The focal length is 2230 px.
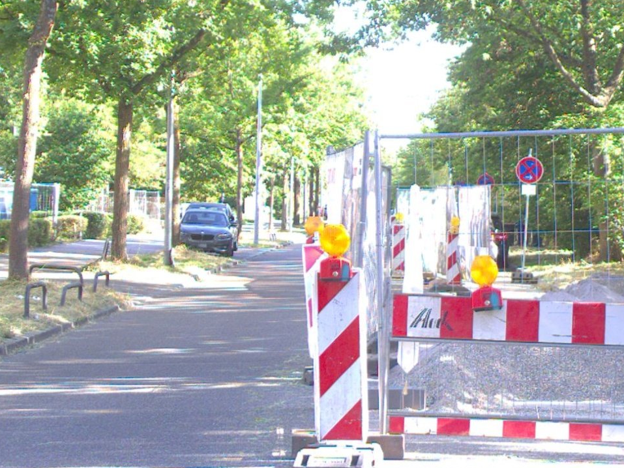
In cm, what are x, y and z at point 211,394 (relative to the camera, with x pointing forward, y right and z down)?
(1890, -85, 135)

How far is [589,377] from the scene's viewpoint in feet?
60.5

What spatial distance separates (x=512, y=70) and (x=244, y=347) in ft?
142

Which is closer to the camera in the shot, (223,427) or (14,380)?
(223,427)

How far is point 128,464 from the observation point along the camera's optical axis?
13831mm

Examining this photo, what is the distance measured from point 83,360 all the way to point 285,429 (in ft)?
26.6

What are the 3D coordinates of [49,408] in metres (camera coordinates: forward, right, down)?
(18.02, -2.11, 1.39)

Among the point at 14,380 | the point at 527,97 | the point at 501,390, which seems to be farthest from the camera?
the point at 527,97

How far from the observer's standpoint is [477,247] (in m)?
41.9

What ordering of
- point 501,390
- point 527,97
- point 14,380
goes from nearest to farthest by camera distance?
1. point 501,390
2. point 14,380
3. point 527,97

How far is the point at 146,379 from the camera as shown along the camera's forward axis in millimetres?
20635

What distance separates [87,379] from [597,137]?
127 feet

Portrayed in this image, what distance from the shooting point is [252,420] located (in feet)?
54.1

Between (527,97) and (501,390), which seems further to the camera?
(527,97)

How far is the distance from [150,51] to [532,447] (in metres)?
31.8

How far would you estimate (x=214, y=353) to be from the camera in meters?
24.1

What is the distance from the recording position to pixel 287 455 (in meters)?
14.1

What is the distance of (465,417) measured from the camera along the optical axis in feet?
52.5

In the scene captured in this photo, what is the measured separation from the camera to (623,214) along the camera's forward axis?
51.9m

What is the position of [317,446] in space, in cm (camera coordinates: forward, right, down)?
(1364, 3, 129)

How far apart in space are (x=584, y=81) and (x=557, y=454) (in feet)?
152

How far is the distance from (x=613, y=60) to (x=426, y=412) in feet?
123

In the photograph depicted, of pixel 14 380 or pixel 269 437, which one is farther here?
pixel 14 380
